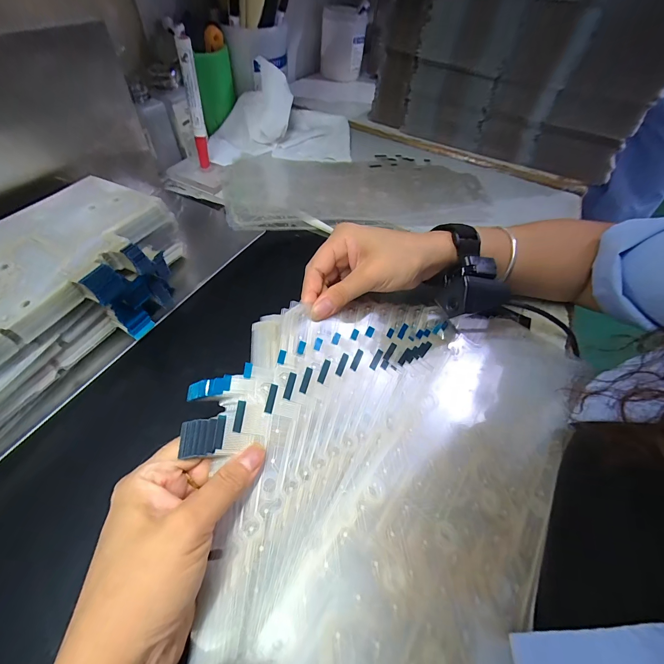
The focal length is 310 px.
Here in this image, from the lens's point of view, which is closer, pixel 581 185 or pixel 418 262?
pixel 418 262

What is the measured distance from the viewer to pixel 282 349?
240 millimetres

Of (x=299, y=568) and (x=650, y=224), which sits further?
(x=650, y=224)

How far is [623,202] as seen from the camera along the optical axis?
33.18 inches

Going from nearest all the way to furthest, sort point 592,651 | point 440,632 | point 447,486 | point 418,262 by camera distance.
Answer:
1. point 592,651
2. point 440,632
3. point 447,486
4. point 418,262

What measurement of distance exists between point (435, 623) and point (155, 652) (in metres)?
0.14

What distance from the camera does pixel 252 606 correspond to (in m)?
0.17

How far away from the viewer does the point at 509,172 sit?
529mm

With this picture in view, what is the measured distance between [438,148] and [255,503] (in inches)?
24.64

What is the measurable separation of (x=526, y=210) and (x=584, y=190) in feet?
0.38

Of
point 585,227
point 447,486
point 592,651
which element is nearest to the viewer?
point 592,651

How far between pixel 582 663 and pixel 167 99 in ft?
2.13

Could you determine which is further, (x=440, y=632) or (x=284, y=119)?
(x=284, y=119)

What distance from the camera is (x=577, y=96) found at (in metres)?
0.45

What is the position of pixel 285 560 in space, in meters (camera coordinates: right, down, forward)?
(-0.027, 0.133, 0.183)

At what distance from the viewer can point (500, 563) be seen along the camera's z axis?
0.643 feet

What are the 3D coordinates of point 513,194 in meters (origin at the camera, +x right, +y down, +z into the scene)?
(0.286, -0.217, 0.493)

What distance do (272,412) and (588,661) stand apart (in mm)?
199

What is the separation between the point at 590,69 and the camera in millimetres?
432

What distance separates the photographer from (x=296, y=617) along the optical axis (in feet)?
0.55

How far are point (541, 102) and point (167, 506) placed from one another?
67.5 cm

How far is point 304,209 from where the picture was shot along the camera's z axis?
0.42 metres

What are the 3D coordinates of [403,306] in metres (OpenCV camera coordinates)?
(0.070, -0.025, 0.307)
